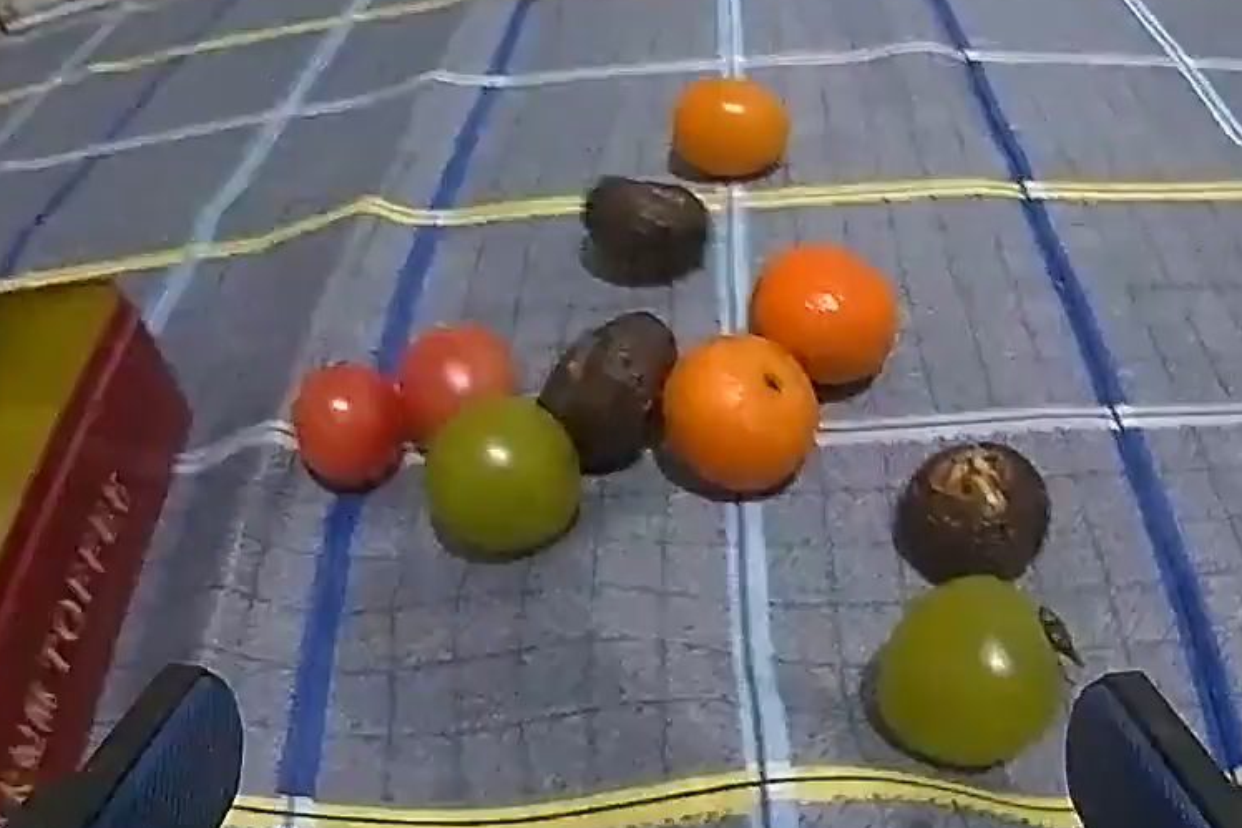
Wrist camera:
Query: So that the arms' paths don't cross, which object should the right-hand arm in the image handle, the dark brown round fruit at (x=973, y=513) or the green fruit at (x=502, y=475)?
Result: the dark brown round fruit
Query: Suppose a calibration error shifted a marker from the green fruit at (x=502, y=475) to the dark brown round fruit at (x=973, y=513). In which direction is the shift, left or right?
Result: right
